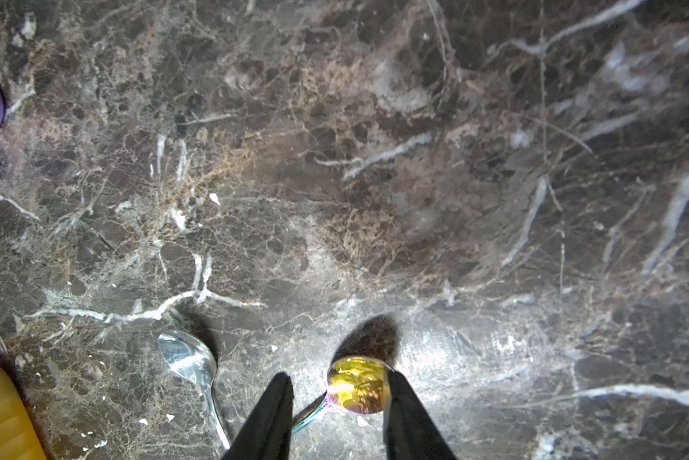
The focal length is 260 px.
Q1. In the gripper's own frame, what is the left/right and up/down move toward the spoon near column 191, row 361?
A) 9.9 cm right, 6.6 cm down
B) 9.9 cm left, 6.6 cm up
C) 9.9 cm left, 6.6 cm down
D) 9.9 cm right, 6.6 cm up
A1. C

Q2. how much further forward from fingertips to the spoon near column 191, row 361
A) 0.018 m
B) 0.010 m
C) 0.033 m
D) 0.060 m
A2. D

